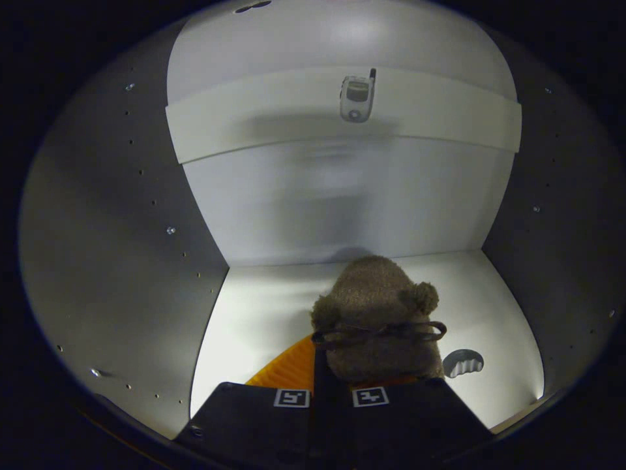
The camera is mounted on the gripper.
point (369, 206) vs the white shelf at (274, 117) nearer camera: The white shelf at (274, 117).
